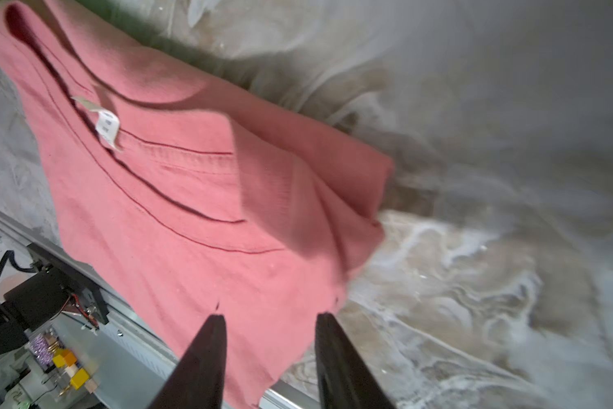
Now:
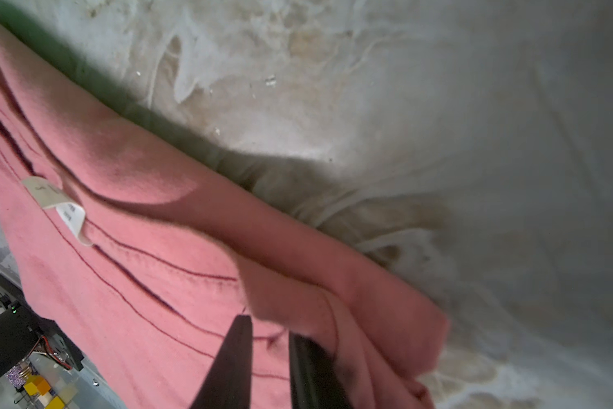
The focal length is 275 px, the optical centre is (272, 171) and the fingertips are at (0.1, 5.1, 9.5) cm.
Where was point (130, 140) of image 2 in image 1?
[155, 58]
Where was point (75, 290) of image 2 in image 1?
[106, 217]
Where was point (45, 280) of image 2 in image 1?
[80, 220]
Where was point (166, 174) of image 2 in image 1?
[183, 78]
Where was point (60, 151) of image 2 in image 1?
[102, 69]
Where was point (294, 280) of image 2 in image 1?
[275, 146]
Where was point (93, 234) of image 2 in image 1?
[125, 140]
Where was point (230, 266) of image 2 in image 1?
[227, 136]
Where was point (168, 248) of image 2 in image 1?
[183, 133]
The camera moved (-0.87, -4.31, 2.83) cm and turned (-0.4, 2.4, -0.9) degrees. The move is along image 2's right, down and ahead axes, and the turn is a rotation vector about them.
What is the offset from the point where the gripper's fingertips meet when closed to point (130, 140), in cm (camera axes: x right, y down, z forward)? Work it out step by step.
In image 1: (155, 58)
Lens distortion: small
Without the rotation = (155, 58) rotated by (0.4, -2.4, 0.9) degrees = (143, 52)
Parallax in y = 52 - 140 = -88 px
Pixels from centre = 52 - 171 = -119 px
Depth = (focal length * move down - pixels from centre * move ahead) / parallax = (275 * (-4.31) - (-119) * 2.83) / (-88) = (-1185.25 - (-336.77)) / (-88) = -848.48 / (-88) = 9.6 cm
Right of the camera = (x - centre x) * depth / focal length = (130 - 272) * 9.6 / 275 = -5.0 cm
Down from the camera = (y - centre y) * depth / focal length = (140 - 171) * 9.6 / 275 = -1.1 cm
From the fingertips = (right, down, depth) - fingertips = (-5.0, -1.1, 9.6) - (0.1, 5.1, 9.5) = (-5.1, -6.2, 0.1) cm
Between the fingers? no
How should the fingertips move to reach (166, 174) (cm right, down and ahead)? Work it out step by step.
In image 1: (183, 78)
Lens distortion: small
Without the rotation = (183, 78) rotated by (0.4, -2.4, 0.9) degrees = (171, 73)
Parallax in y = 73 - 174 = -101 px
Pixels from centre = 73 - 171 = -98 px
Depth = (focal length * move down - pixels from centre * move ahead) / parallax = (275 * (-4.31) - (-98) * 2.83) / (-101) = (-1185.25 - (-277.34)) / (-101) = -907.91 / (-101) = 9.0 cm
Right of the camera = (x - centre x) * depth / focal length = (166 - 272) * 9.0 / 275 = -3.5 cm
Down from the camera = (y - centre y) * depth / focal length = (174 - 171) * 9.0 / 275 = 0.1 cm
From the fingertips = (right, down, depth) - fingertips = (-3.5, 0.1, 9.0) - (0.1, 5.1, 9.5) = (-3.6, -5.0, -0.5) cm
Between the fingers? no
